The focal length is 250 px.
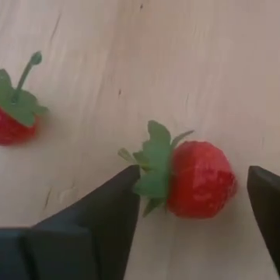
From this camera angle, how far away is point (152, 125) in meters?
0.117

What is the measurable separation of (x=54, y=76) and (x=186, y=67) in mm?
63

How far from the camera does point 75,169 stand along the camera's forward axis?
4.60 inches

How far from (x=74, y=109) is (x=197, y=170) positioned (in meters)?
0.064

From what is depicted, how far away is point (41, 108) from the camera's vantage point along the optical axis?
0.115m

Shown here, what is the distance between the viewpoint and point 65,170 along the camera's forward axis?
0.383 ft

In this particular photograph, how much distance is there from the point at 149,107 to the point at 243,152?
0.051 m

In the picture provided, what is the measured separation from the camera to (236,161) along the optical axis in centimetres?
12.0

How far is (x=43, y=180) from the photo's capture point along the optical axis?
116mm

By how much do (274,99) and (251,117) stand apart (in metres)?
0.016

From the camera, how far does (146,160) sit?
4.01 inches

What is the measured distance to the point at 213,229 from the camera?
11.6cm

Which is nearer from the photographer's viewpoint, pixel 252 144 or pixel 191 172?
pixel 191 172

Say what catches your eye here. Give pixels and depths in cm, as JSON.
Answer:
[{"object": "strawberry", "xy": [191, 178], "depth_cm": 9.4}]

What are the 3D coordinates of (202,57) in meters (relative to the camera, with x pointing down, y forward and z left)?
(-0.042, 0.126, -0.032)

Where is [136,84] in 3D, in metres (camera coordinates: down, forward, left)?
(-0.027, 0.123, 0.001)

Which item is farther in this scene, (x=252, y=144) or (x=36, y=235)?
(x=252, y=144)

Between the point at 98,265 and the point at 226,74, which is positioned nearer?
the point at 98,265
